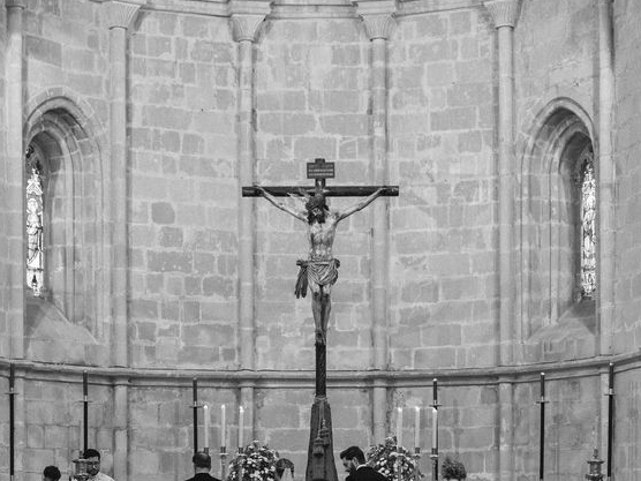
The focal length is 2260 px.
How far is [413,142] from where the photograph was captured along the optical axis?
110 ft

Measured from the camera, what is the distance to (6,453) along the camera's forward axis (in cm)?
3053

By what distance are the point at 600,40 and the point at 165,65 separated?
6.38 metres

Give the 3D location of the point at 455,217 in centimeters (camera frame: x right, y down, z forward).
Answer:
(198, -34, 3316)

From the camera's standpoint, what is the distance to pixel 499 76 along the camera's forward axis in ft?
109

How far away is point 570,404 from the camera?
3181cm

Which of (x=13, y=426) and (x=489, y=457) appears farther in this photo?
(x=489, y=457)

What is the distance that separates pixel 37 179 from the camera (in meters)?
32.8

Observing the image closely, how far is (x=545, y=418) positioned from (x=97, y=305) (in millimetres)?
6619

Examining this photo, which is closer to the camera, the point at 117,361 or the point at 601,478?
the point at 601,478

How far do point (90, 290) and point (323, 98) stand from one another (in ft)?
14.8

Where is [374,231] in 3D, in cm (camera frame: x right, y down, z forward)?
(79, -14, 3338)

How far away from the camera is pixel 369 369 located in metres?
33.0

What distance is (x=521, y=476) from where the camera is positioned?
106 ft

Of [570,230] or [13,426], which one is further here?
[570,230]

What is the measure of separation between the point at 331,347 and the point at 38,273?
4390 millimetres

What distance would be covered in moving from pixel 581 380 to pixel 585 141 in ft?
11.9

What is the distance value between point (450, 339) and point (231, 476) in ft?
23.4

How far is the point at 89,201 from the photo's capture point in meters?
32.6

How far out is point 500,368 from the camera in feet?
106

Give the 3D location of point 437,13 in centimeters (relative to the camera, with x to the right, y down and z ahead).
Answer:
(173, -336, 3352)
